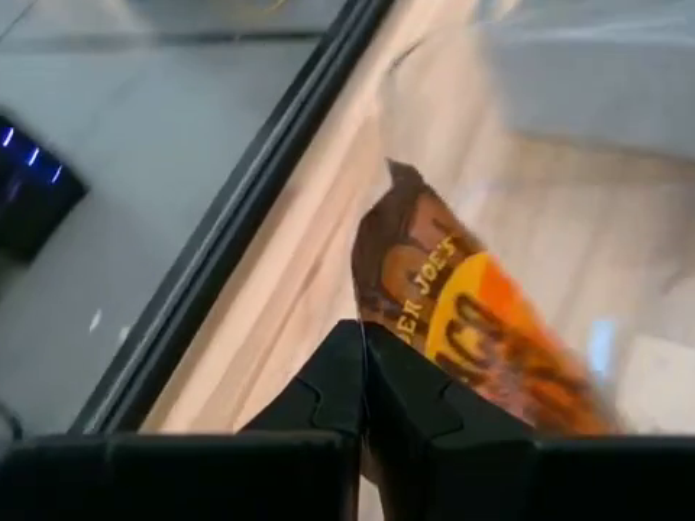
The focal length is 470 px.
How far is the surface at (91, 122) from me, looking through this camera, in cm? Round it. 244
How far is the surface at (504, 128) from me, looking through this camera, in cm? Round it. 33
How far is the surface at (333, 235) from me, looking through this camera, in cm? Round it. 33
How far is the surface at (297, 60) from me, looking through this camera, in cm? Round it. 204
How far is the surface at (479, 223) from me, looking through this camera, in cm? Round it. 30
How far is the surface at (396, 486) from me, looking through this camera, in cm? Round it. 7
